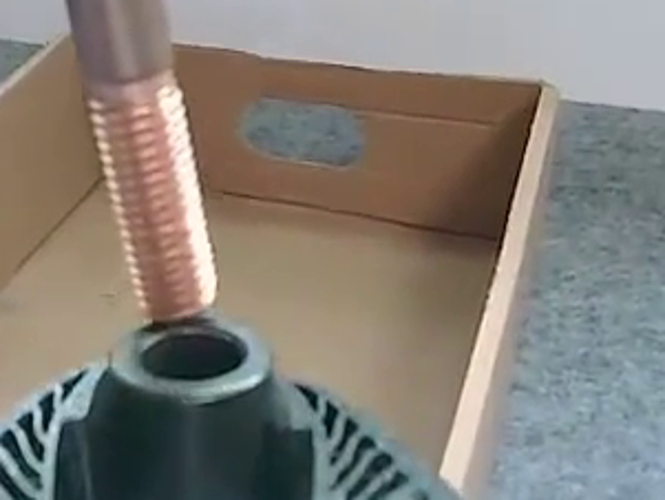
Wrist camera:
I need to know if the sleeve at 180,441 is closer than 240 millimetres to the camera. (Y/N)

Y

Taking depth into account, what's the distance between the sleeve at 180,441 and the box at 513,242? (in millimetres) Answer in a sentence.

The box at 513,242 lies at a distance from the sleeve at 180,441 of about 165 millimetres.

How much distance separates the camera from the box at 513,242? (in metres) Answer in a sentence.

The depth of the box at 513,242 is 0.260 metres.

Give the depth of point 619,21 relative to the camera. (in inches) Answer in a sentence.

Relative to the camera, point 619,21 sits at a depth of 16.2 inches.

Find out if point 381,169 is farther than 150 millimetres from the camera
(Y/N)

Y

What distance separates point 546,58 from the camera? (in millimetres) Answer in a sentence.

The camera is separated from point 546,58 by 433 millimetres.

